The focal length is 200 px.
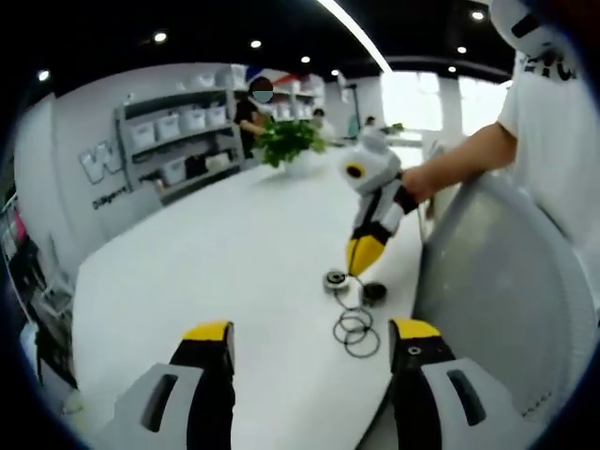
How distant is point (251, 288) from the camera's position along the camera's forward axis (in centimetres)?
32.7

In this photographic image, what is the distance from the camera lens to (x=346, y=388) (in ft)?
0.535

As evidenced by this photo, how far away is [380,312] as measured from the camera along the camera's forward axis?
24.8cm

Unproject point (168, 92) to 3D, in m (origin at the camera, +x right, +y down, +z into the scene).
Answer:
(-1.503, -1.489, 1.369)

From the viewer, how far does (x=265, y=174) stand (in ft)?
3.664

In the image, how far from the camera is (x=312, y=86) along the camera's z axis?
3.553m

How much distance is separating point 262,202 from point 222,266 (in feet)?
1.158

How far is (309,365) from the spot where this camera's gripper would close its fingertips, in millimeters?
129

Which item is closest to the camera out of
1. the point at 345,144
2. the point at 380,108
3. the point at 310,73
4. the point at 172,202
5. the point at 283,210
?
the point at 283,210

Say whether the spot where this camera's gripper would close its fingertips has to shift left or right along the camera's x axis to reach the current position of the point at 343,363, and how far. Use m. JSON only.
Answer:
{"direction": "right", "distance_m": 0.039}

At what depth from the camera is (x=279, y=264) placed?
376mm

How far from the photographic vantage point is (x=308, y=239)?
0.441 m

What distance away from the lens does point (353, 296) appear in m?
0.283

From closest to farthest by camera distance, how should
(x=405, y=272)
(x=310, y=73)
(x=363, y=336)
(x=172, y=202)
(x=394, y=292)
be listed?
(x=363, y=336)
(x=394, y=292)
(x=405, y=272)
(x=172, y=202)
(x=310, y=73)

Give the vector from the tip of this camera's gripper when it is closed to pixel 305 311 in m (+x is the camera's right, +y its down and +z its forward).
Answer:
(-0.006, 0.060, 0.155)

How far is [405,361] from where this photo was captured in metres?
0.061

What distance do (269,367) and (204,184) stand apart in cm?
286.7

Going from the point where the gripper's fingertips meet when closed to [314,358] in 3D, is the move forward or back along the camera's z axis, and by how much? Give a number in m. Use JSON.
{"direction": "forward", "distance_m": 0.088}

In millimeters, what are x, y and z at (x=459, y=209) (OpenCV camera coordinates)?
(278, -37, 284)

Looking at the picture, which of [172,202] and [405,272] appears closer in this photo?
[405,272]

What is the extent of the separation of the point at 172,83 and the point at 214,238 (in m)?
2.852

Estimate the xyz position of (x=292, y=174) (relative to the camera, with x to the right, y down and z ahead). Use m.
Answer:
(-0.075, -0.275, 0.969)

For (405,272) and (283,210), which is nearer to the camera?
(405,272)

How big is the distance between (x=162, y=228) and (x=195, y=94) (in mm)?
2071

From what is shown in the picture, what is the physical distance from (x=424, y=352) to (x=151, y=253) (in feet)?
2.223

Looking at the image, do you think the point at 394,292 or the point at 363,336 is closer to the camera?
the point at 363,336

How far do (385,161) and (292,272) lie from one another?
0.240 meters
